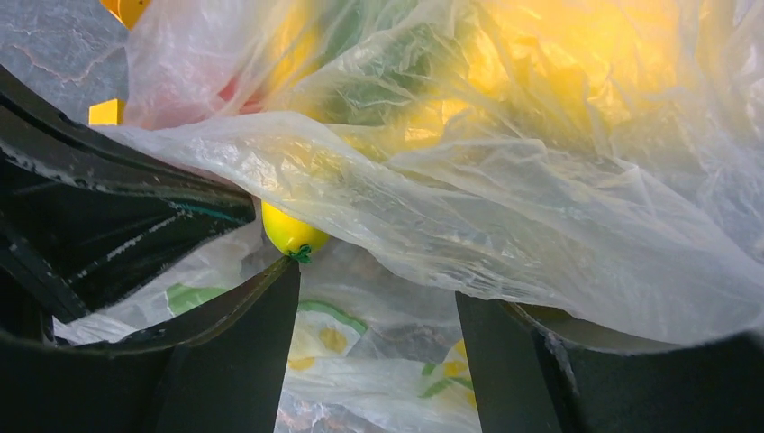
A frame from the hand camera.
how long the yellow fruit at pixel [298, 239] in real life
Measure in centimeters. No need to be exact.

2 centimeters.

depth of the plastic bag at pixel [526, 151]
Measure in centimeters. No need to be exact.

19 centimeters.

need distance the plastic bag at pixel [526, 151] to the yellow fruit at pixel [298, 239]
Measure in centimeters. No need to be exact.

12 centimeters.

